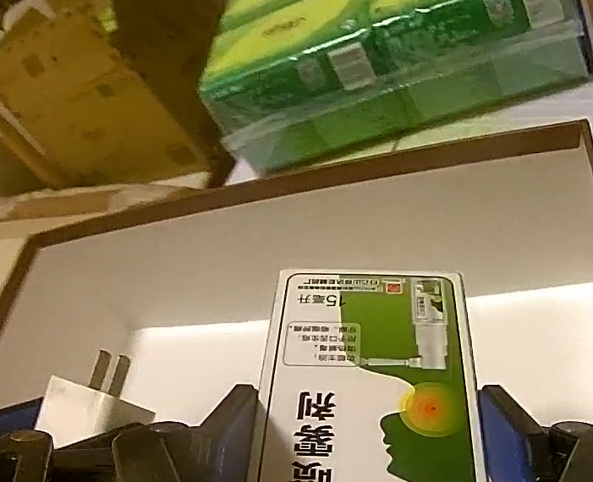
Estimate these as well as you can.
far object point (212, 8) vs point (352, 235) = point (212, 8)
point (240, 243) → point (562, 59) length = 24.4 cm
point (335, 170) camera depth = 28.9 cm
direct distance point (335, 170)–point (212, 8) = 100.0 cm
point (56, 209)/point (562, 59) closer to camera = point (562, 59)
